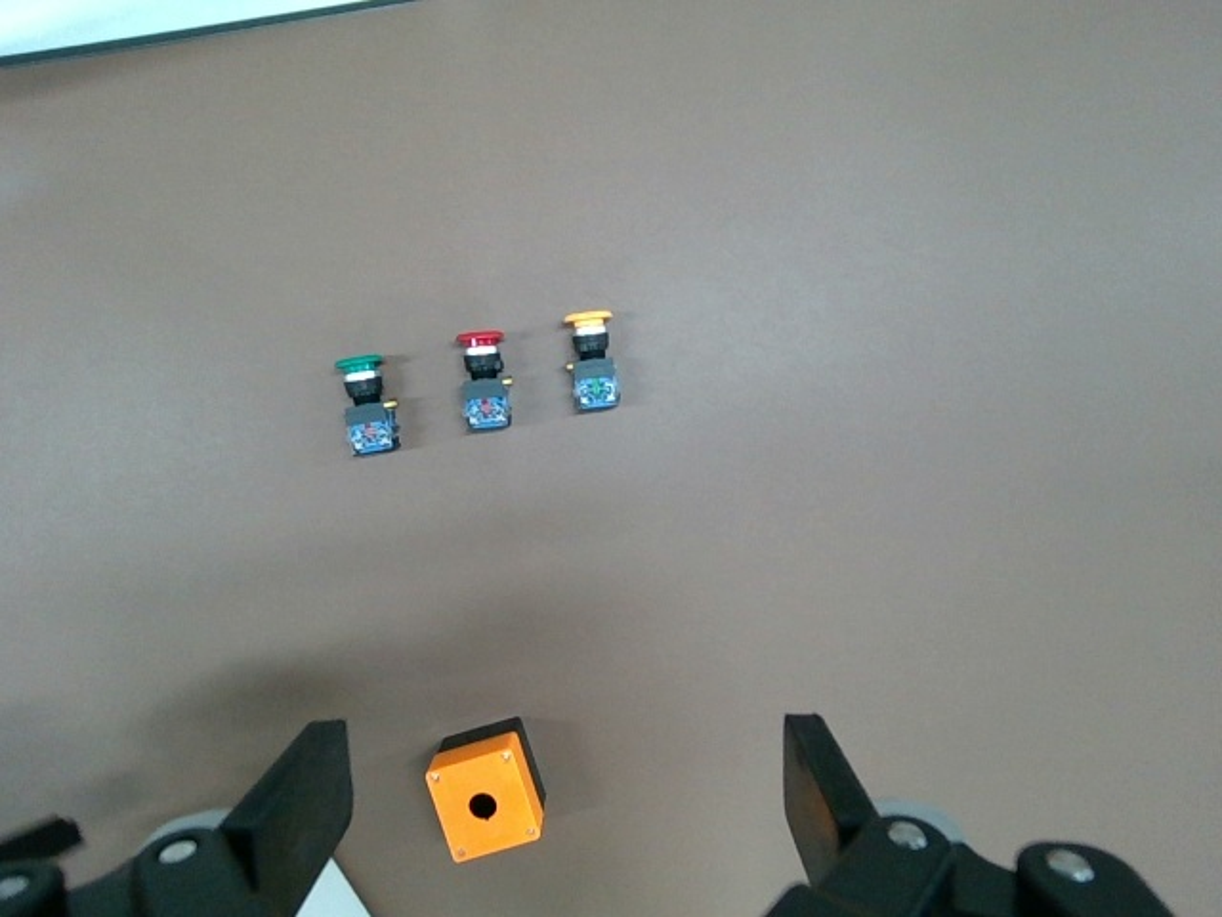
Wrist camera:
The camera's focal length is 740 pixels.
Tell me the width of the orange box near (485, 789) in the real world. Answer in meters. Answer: Around 0.084 meters.
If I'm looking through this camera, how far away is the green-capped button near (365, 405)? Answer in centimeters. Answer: Around 58.4 centimeters.
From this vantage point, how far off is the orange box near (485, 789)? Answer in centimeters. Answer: Around 57.7 centimeters.
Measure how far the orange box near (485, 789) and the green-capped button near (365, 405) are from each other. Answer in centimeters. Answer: Around 31.6 centimeters.
